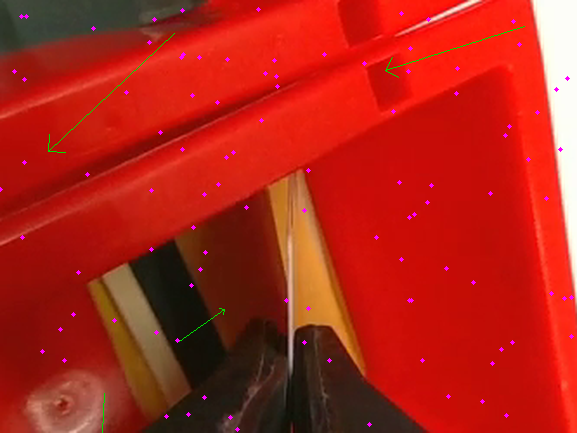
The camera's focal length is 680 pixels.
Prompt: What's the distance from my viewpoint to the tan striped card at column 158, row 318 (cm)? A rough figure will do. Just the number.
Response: 16

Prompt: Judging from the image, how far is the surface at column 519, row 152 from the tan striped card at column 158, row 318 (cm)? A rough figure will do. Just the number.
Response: 9

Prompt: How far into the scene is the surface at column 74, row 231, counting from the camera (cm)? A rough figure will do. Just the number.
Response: 8

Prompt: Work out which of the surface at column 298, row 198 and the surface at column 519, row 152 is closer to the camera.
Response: surface at column 519, row 152

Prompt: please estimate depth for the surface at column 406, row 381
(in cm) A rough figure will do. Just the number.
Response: 18

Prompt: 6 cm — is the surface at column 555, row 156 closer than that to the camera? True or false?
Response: False.

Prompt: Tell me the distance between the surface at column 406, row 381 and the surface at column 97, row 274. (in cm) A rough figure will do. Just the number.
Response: 12

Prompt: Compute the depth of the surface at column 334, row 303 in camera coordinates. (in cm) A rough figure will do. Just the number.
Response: 19

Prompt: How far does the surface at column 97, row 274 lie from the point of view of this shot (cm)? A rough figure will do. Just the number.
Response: 8

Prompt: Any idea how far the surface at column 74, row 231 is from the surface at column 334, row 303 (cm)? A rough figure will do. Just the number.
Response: 12

